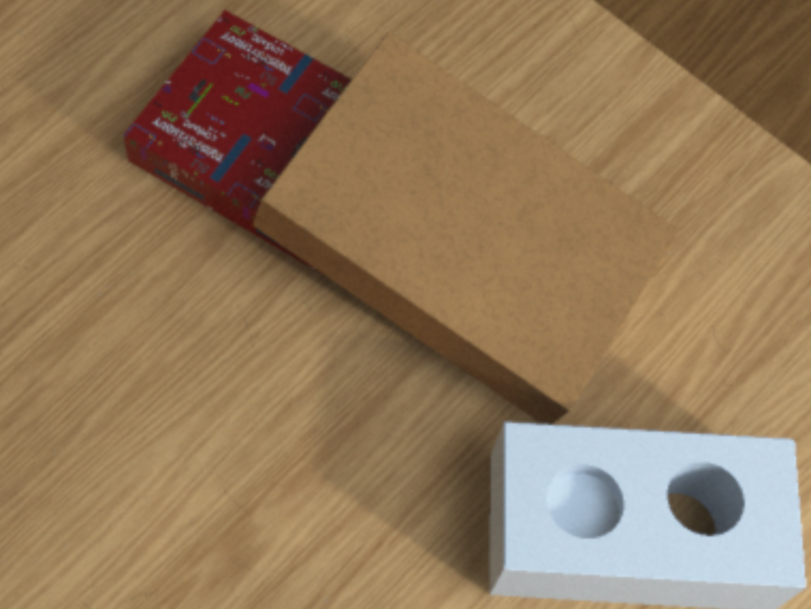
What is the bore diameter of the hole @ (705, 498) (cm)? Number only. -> 2.9
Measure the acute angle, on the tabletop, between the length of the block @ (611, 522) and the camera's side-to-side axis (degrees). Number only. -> 2
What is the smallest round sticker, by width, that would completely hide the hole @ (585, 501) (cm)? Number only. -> 2.9
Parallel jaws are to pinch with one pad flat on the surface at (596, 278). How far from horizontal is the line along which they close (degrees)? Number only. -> 79
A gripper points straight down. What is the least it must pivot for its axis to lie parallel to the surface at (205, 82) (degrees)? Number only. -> 90
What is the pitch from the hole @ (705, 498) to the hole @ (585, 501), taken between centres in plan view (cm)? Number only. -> 4.5
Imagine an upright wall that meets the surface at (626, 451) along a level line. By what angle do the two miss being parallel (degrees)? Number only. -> 90
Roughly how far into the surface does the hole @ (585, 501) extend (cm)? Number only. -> 1.0
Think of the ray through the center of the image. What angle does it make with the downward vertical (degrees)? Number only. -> 26
